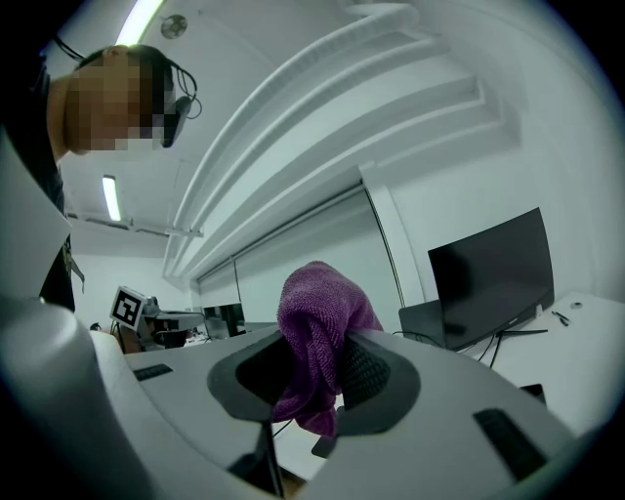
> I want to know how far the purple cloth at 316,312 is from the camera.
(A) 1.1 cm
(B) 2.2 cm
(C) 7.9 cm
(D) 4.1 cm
C
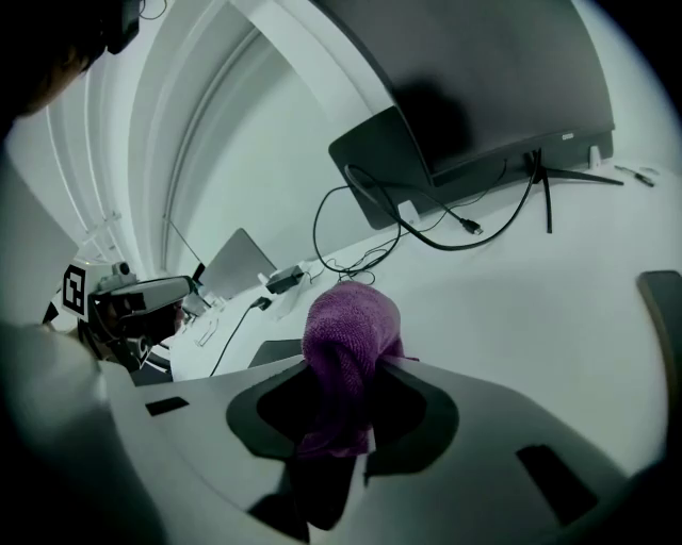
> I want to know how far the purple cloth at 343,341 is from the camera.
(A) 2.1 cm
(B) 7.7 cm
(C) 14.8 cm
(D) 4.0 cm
B
